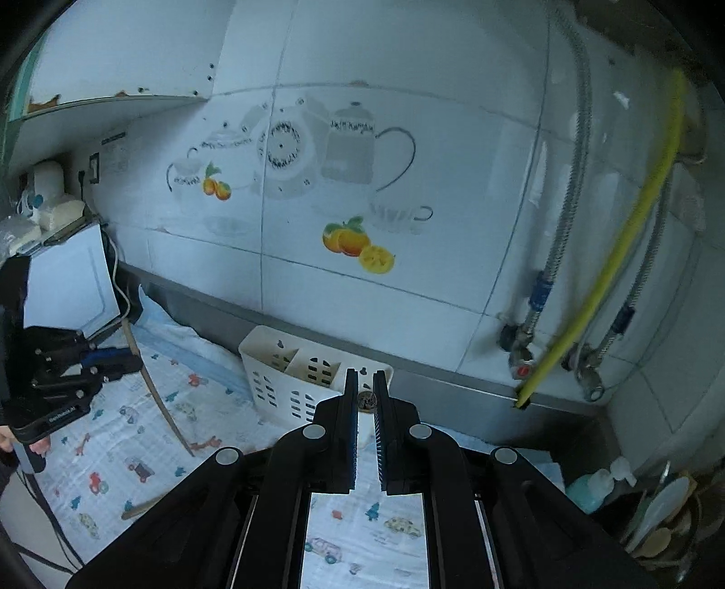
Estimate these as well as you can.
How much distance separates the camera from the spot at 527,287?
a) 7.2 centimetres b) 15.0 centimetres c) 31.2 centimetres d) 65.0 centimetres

c

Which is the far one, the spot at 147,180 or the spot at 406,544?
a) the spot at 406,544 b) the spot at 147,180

b

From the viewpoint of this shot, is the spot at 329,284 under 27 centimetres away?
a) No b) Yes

a

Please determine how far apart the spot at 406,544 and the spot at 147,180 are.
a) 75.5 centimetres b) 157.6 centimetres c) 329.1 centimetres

a

